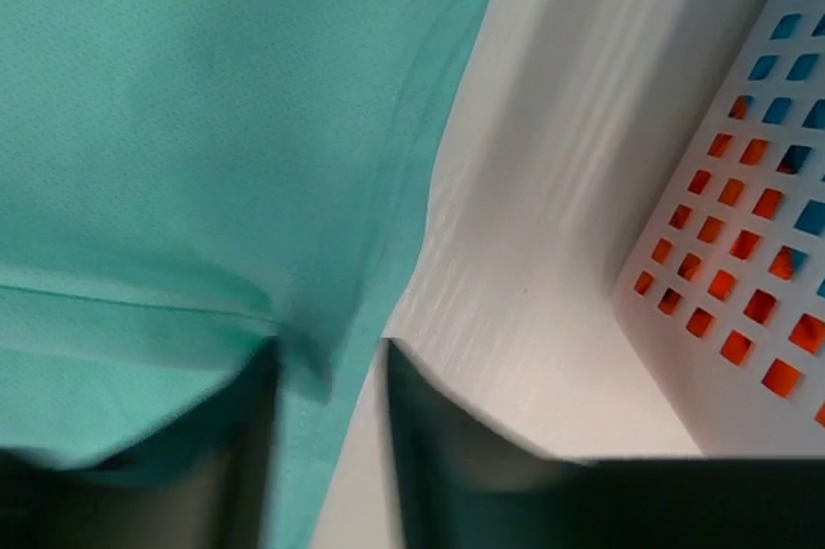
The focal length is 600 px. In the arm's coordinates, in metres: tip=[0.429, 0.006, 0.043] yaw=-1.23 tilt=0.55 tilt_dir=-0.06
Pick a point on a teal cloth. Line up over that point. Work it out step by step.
Teal cloth: at (146, 131)
Spot straight below the gripper: (316, 318)
Gap right in the picture ≈ -0.040 m
Gap up in the picture ≈ 0.051 m
Picture right, in the arm's axes = (cos(yaw), sin(yaw)) = (cos(-1.23), sin(-1.23)) = (0.334, -0.942)
Picture up, in the arm's axes = (-sin(yaw), cos(yaw)) = (0.942, 0.334)
Move = gap right · picture right + gap up · picture up = -0.040 · (0.334, -0.942) + 0.051 · (0.942, 0.334) = (0.035, 0.055) m
Target = tip + move = (0.429, 0.006) + (0.035, 0.055) = (0.464, 0.061) m
Distance to move = √(0.035² + 0.055²) = 0.065 m
Lined up before the move (within 0.02 m)? 0.065 ≥ 0.02, so no
